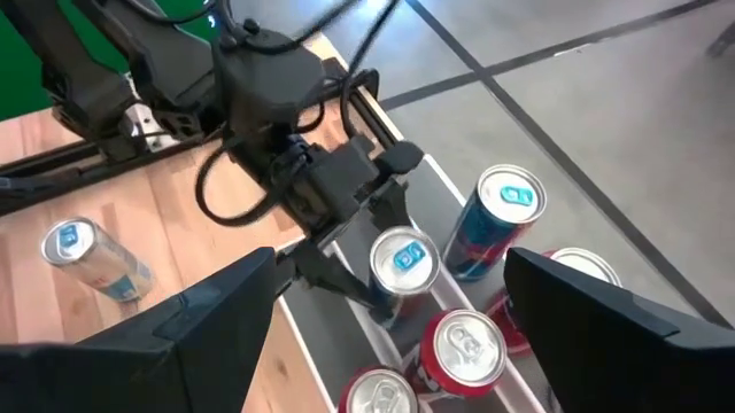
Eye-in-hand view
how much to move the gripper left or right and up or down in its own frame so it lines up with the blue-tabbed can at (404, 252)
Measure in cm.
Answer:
Right by 1.8 centimeters, down by 7.6 centimeters
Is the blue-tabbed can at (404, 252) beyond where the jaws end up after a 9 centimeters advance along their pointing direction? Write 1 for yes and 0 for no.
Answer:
1
